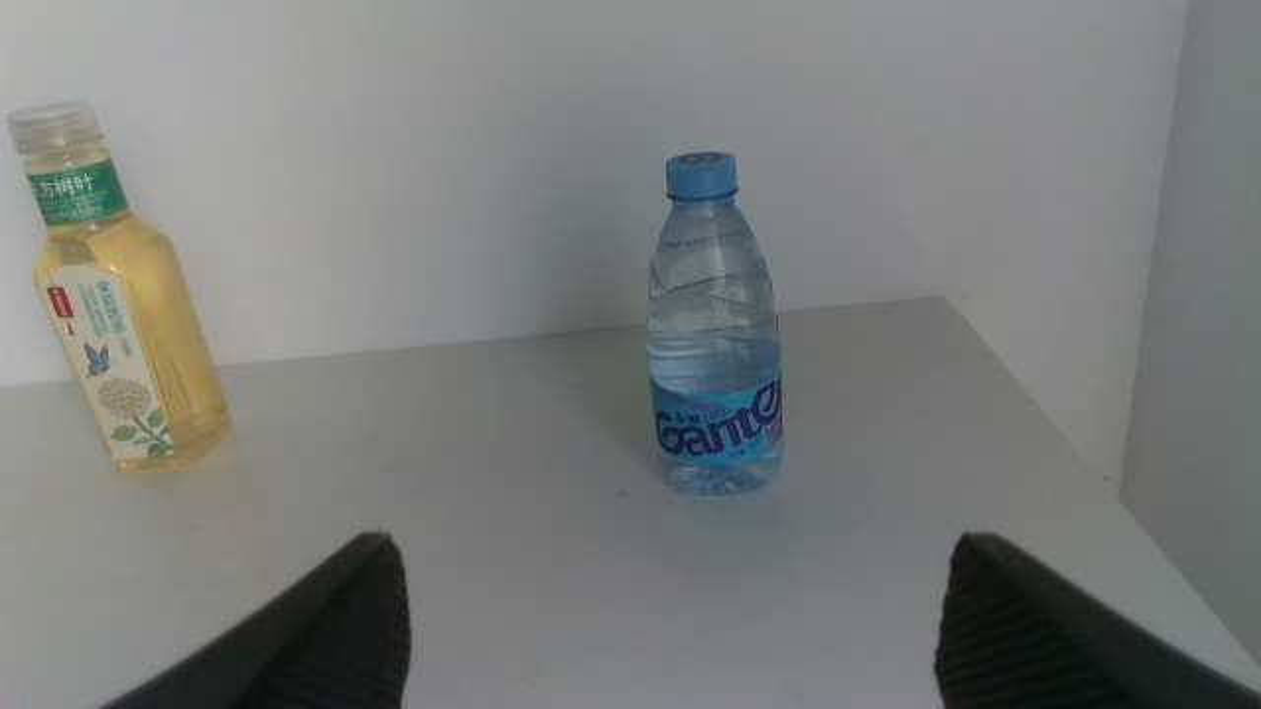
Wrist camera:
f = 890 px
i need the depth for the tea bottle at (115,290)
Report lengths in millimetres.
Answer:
478 millimetres
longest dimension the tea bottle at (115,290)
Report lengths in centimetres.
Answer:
20.4 centimetres
